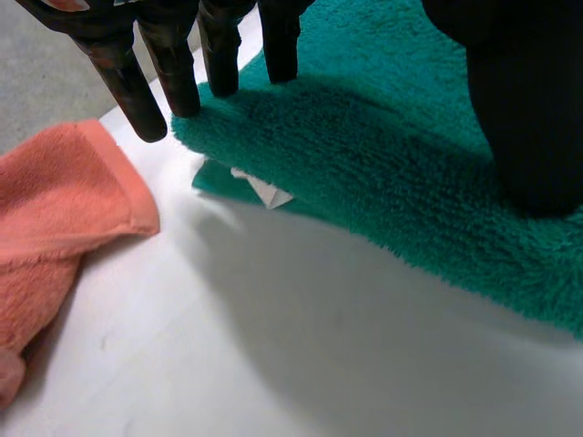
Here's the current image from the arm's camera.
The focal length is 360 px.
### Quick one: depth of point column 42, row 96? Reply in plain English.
Somewhere near 53.1 centimeters.

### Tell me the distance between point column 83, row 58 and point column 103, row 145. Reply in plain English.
I get 40.6 centimeters.

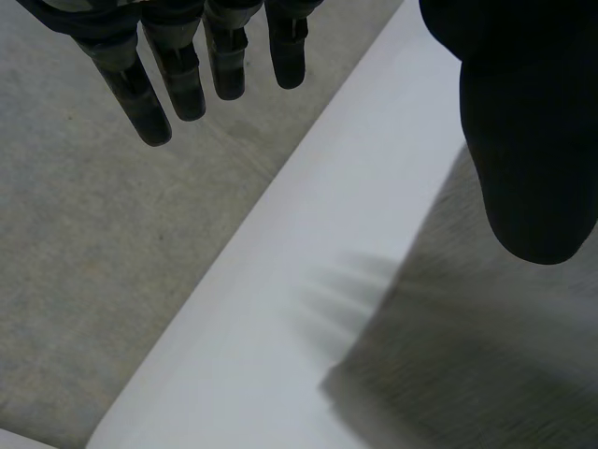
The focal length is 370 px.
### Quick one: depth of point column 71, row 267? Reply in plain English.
Somewhere near 57.1 centimeters.

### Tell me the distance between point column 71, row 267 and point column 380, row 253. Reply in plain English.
I get 50.3 centimeters.

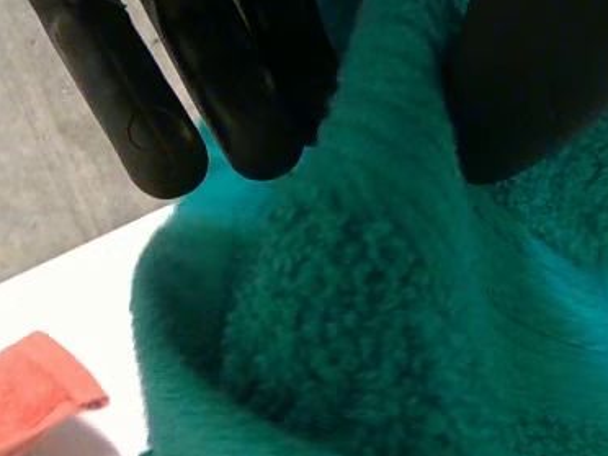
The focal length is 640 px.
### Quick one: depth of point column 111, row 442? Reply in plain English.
Somewhere near 33.4 centimeters.

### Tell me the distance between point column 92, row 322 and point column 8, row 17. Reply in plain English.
I get 31.7 centimeters.

